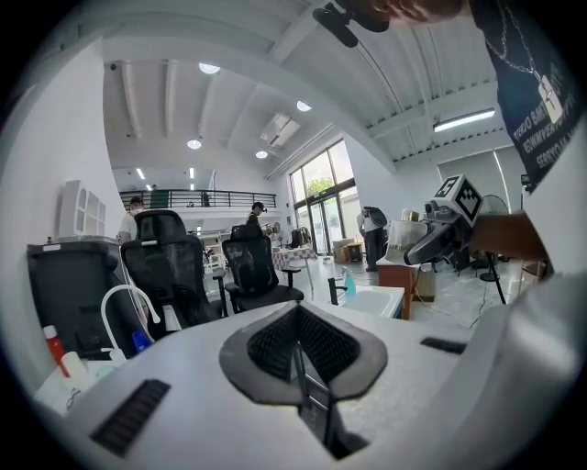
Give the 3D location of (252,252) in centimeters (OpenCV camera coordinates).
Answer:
(-45.3, 20.0, 142.9)

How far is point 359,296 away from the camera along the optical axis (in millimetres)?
877

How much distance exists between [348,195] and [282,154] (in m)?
3.722

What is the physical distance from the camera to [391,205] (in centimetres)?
352.3

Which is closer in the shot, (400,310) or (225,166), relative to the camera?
(400,310)

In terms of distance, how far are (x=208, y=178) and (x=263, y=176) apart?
3221 mm

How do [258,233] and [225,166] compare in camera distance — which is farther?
[225,166]

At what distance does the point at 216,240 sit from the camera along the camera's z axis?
6284mm

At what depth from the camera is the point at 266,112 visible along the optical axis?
4.186 meters

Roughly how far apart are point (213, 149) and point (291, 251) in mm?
7043

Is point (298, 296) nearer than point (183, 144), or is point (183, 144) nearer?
point (298, 296)

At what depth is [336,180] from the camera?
17.001ft

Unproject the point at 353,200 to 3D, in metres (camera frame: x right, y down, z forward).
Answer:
(2.143, -1.237, 4.816)

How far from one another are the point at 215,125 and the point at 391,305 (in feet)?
23.631

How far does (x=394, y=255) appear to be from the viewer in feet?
0.714

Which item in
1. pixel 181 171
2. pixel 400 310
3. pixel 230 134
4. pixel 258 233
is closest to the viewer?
pixel 400 310

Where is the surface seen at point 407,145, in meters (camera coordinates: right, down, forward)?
(2.598, -2.054, 2.357)

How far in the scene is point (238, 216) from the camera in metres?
6.162

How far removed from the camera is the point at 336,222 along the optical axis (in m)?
5.490

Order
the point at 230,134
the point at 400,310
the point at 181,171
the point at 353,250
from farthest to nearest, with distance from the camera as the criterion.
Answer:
the point at 181,171
the point at 230,134
the point at 353,250
the point at 400,310

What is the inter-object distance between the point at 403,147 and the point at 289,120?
13.367 ft

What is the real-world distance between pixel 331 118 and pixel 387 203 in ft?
10.344

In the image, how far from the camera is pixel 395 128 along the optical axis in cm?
159.5
